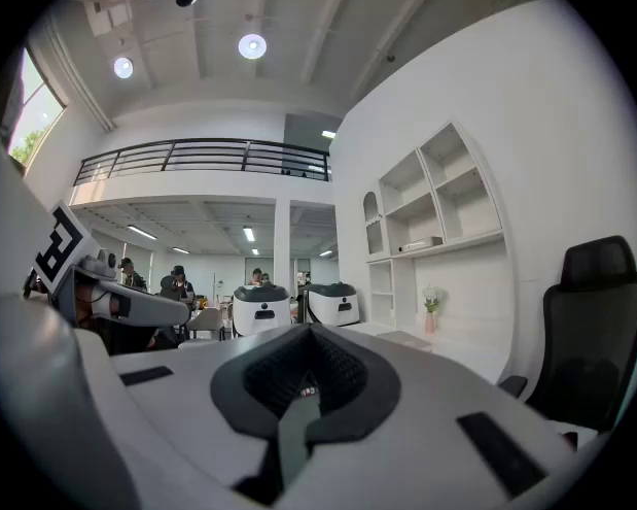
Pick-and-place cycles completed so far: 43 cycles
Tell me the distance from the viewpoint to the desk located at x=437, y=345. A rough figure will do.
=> roughly 63 cm
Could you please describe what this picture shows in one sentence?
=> A fisheye wrist-camera view shows a gripper in front of a bright, white-walled room with built-in shelves, a black mesh-backed chair, a railed upper level and a few people in the background.
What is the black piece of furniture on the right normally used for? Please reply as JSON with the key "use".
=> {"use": "sitting on"}
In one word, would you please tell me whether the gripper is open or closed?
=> Closed
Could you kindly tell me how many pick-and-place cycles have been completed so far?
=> So far, 43 cycles have been completed.
